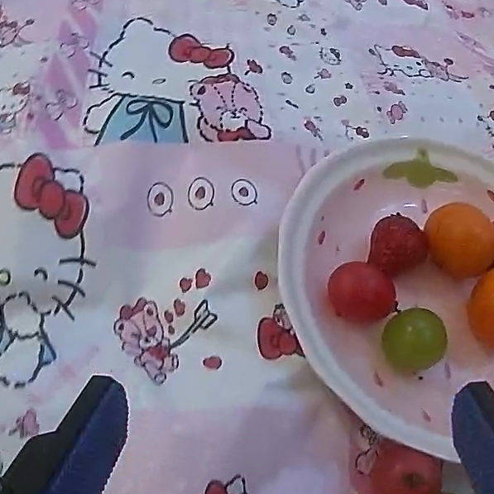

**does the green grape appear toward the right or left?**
Right.

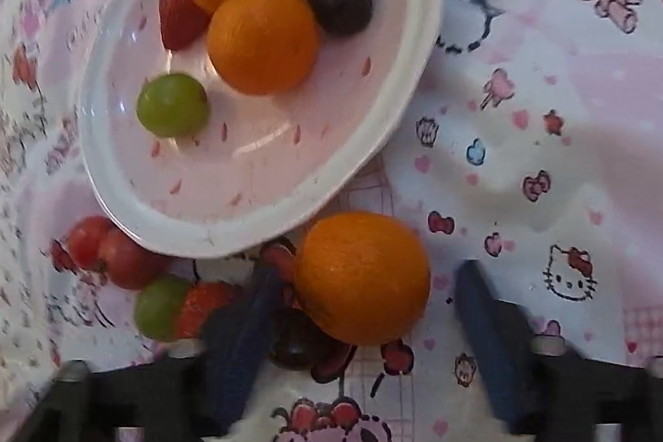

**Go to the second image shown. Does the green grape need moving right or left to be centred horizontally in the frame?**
Right.

